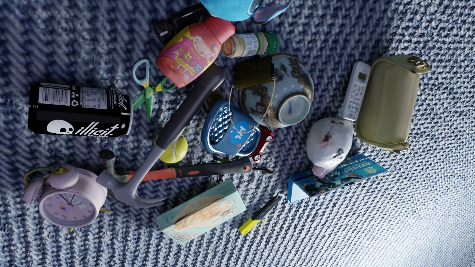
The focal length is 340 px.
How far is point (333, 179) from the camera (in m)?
0.88
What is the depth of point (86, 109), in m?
0.51
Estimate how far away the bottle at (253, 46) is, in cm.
60.5
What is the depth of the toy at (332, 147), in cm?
84.1
